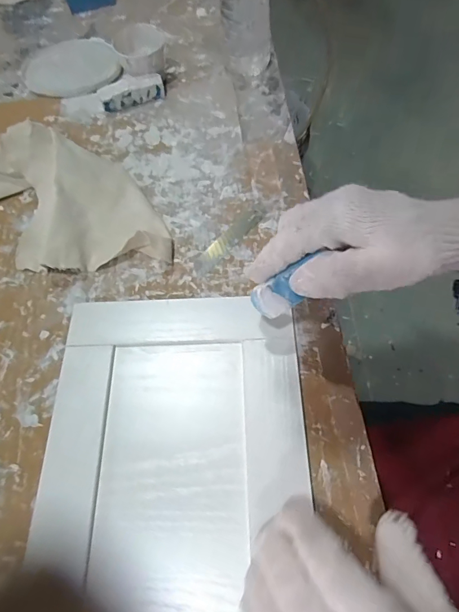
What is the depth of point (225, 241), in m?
0.370
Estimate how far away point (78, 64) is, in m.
0.511
